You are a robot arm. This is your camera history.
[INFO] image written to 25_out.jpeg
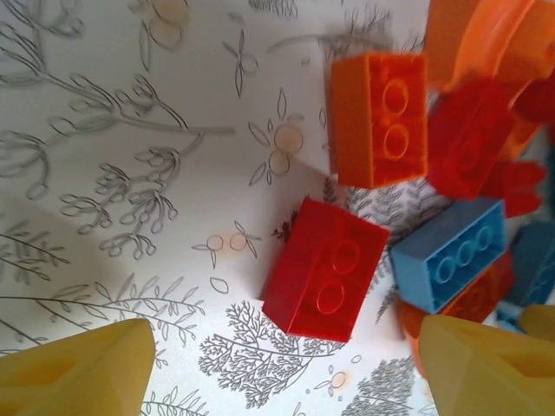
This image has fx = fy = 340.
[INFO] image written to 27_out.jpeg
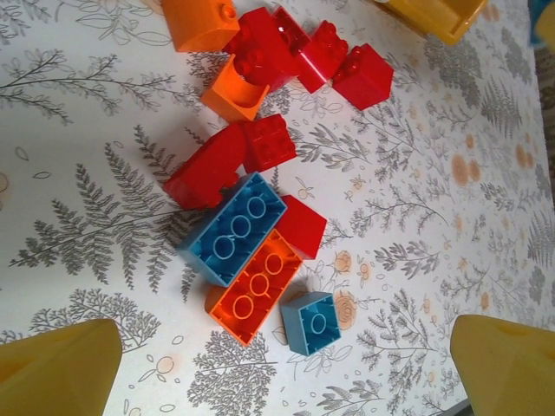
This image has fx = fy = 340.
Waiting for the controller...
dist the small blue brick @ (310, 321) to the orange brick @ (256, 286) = 5 cm
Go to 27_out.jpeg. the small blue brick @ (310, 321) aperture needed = 4 cm
